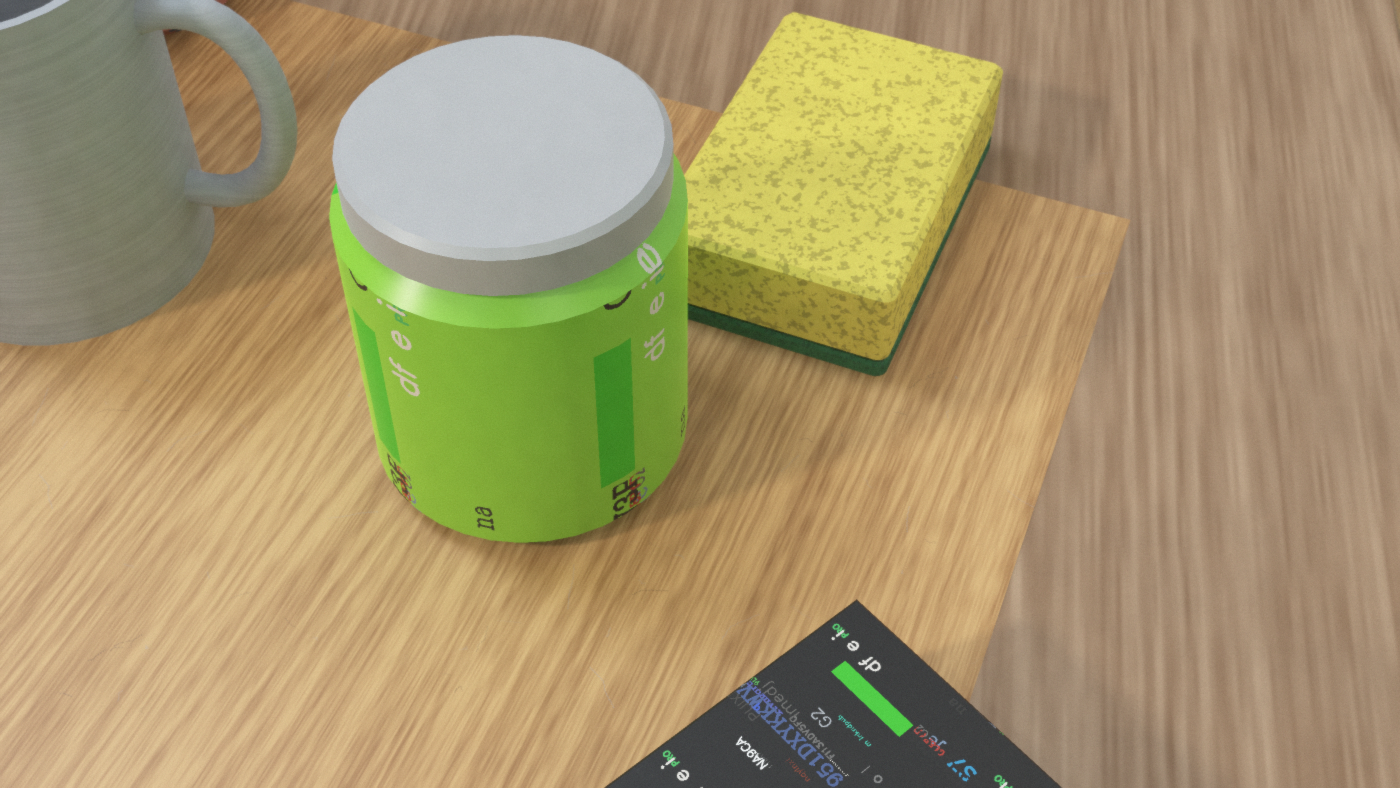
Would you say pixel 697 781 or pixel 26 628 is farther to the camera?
pixel 26 628

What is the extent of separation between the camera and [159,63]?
1.569ft

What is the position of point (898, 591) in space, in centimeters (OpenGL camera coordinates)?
(5.2, -5.2, -44.8)

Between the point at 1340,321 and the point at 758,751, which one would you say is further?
the point at 1340,321

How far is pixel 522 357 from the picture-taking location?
1.298ft

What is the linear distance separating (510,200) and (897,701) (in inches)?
5.62

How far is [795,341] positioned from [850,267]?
0.032 metres

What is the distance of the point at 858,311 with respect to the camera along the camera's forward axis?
479 mm

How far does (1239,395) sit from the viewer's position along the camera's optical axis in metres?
0.494

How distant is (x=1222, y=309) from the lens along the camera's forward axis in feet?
1.695

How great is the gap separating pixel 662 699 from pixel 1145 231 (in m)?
0.227

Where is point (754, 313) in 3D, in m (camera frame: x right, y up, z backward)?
(0.016, 0.023, -0.497)

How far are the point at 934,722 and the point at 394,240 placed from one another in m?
0.161

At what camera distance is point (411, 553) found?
0.455 metres

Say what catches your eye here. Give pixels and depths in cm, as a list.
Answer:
- mug (114, 161): 47.0 cm

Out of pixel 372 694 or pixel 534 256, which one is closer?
pixel 534 256

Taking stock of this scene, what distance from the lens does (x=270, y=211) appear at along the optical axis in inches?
21.31

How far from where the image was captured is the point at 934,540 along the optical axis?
1.506 ft
